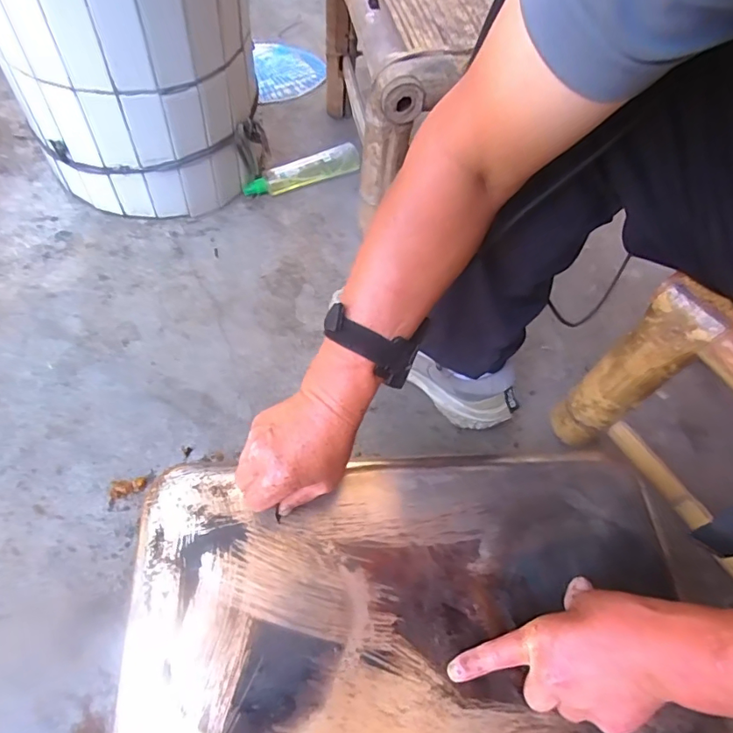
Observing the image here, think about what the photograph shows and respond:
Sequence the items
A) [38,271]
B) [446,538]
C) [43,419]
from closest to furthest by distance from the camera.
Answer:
[446,538] < [43,419] < [38,271]

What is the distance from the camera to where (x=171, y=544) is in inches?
16.76

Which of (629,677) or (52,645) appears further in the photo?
(52,645)

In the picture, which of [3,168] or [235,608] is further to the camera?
[3,168]

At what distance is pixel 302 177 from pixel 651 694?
84.1 centimetres

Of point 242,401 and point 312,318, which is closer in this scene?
point 242,401

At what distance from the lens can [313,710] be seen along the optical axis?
1.231ft

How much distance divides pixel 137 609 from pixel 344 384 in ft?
0.841

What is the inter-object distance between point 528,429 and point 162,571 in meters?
0.509

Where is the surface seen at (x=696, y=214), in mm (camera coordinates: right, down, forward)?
(247, -113, 388)

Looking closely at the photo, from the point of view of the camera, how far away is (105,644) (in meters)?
0.517

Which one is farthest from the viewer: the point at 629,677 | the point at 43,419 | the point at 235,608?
the point at 43,419

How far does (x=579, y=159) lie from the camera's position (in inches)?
14.56

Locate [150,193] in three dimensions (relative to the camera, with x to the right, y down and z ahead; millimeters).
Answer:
(-351, -277, 789)

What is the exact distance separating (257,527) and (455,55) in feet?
1.887

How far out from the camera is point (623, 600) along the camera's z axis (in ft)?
1.195

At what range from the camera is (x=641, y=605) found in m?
0.350

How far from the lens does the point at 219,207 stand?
2.821ft

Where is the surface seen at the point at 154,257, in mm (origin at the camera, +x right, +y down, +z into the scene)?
(-352, -177, 802)

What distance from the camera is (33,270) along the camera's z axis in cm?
76.8

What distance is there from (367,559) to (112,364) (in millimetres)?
479

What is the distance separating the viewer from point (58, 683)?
0.498m

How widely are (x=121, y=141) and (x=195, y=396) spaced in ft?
1.268
